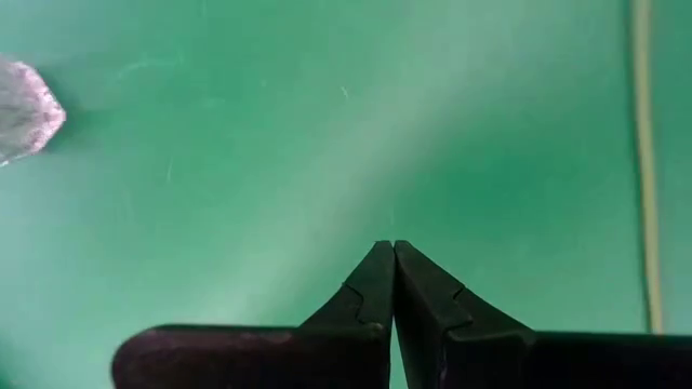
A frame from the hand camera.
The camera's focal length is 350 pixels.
### So how far away from us is point 17,361 in this picture in centimeters? Return JSON.
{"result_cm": 26.7}

### From where this photo was taken, how far away is point 411,371 in centimeters? Return JSON.
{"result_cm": 8.2}

### Estimate the true distance between point 17,361 and point 411,371. Give it in centimeters. Return JSON.
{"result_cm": 33.8}

